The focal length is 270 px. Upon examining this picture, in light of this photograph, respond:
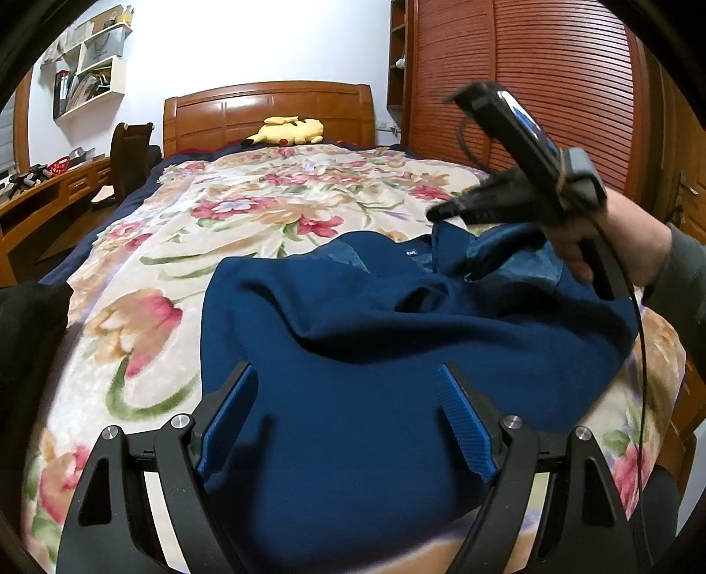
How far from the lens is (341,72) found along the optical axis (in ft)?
4.677

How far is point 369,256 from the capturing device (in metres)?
0.317

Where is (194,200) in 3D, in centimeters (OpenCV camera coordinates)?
(-41.3, -26.4, 62.7)

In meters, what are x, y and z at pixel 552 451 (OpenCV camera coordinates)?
(0.064, 0.047, 0.056)

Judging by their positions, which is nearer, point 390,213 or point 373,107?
point 390,213

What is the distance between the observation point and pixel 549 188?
4.65 inches

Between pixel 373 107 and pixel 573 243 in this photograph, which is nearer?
pixel 573 243

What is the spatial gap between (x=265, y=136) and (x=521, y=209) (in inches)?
60.27

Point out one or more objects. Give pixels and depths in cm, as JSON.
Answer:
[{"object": "floral blanket", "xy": [247, 212], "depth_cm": 52.2}]

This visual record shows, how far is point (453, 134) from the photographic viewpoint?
3.650 feet

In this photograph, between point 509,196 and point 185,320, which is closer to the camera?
point 509,196

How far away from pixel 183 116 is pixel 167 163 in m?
0.389

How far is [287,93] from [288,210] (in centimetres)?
142.6

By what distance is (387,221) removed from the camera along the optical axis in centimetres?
49.4

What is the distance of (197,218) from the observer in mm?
495

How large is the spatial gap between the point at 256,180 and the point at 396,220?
55.4 cm

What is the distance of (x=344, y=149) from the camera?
141.8cm

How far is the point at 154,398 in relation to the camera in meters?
0.170
